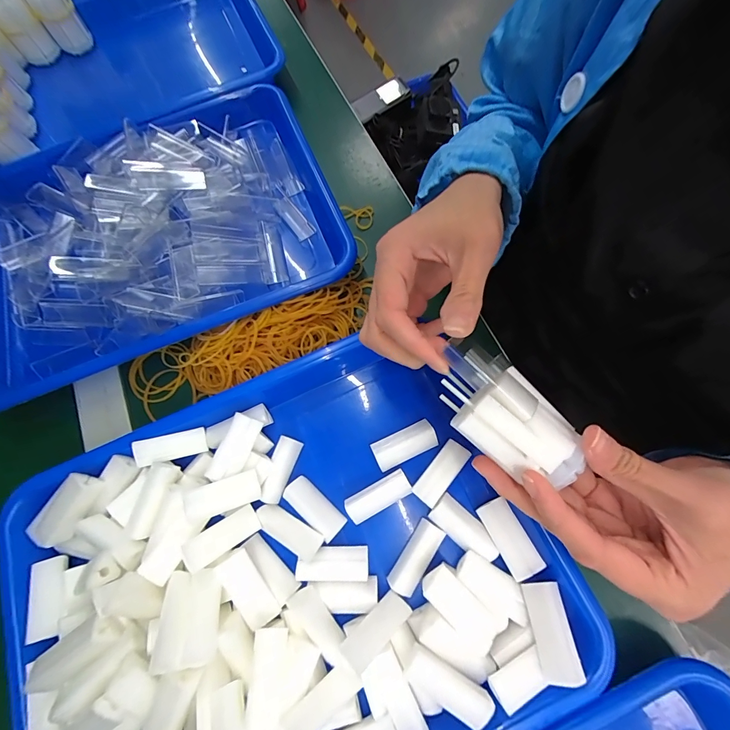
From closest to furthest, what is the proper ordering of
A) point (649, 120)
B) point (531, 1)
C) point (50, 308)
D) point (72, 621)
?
point (649, 120) < point (72, 621) < point (531, 1) < point (50, 308)

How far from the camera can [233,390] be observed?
25.3 centimetres

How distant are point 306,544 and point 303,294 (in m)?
0.182

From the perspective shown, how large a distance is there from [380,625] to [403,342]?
0.544 feet

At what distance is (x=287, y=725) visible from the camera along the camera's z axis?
0.601 feet

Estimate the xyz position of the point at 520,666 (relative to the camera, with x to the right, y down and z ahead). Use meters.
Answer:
(0.087, 0.170, 0.196)

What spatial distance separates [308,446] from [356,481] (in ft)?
0.143

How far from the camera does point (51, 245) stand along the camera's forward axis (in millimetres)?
306

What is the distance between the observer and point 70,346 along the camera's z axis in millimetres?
292

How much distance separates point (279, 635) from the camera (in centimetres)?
20.2

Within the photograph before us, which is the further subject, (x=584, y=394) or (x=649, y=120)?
(x=584, y=394)

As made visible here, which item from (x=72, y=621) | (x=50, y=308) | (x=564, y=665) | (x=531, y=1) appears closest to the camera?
(x=564, y=665)

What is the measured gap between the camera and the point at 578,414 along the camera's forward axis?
0.286 m

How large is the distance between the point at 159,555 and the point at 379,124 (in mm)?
757

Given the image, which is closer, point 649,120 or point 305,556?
point 649,120

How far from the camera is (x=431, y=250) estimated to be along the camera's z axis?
195 mm

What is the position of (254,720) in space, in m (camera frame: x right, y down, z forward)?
(-0.057, 0.183, 0.179)

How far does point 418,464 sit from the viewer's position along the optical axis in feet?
0.810

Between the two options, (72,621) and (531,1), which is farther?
(531,1)

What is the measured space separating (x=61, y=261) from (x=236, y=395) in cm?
19.5

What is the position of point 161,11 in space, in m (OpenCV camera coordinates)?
(-0.244, -0.425, 0.419)

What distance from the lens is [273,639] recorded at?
20.1cm

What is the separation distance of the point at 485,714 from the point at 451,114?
781 millimetres
